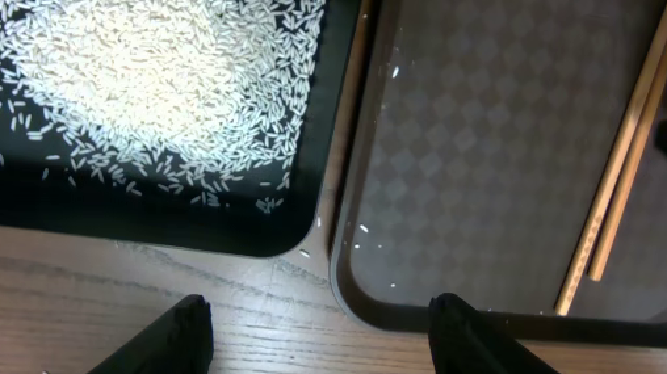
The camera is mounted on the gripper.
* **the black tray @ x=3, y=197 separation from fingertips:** 19.6 cm
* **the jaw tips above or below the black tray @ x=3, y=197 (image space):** below
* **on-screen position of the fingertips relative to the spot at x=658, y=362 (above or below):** above
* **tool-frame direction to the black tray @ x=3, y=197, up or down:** down
